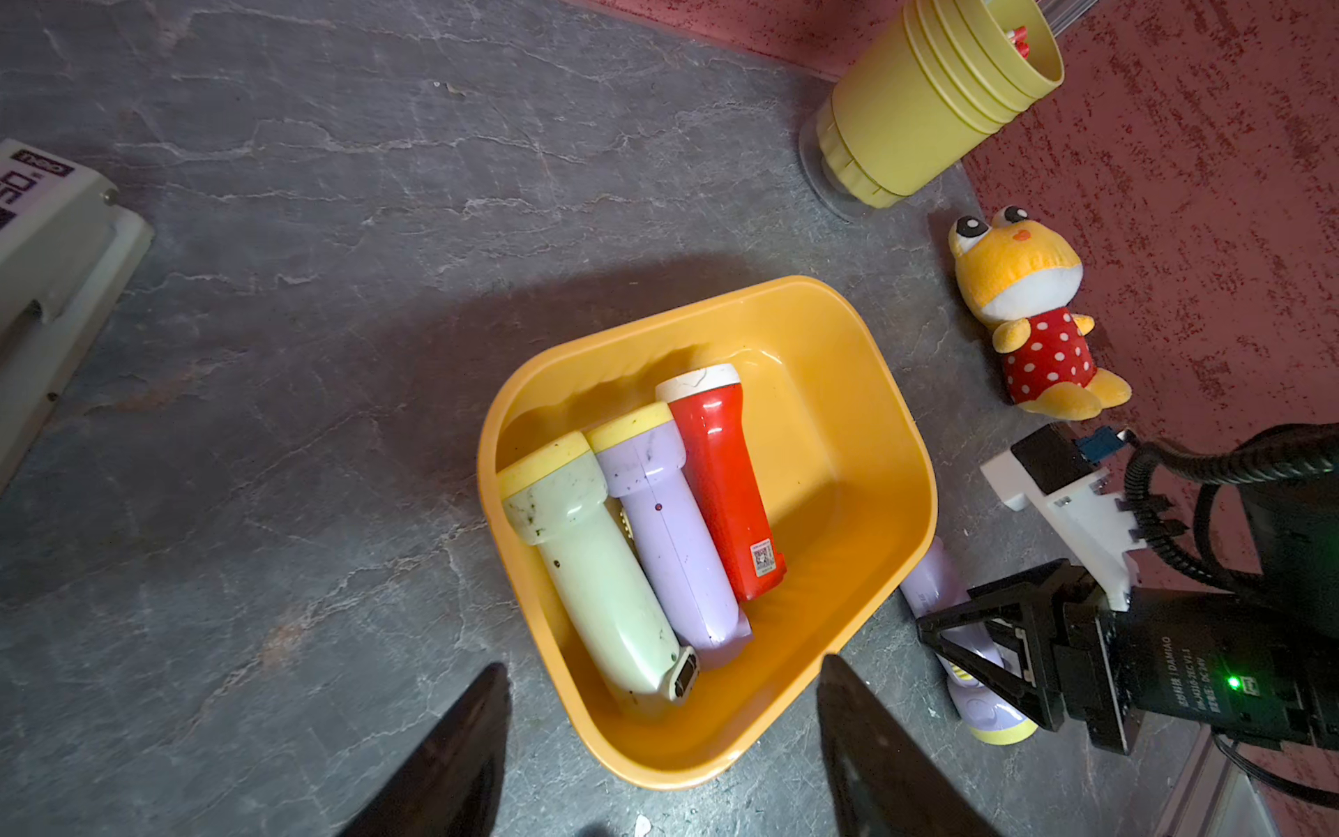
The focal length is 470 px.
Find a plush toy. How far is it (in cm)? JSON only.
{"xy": [1020, 268], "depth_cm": 43.1}
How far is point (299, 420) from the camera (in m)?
0.20
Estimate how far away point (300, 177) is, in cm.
22.4
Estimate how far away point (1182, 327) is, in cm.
50.0
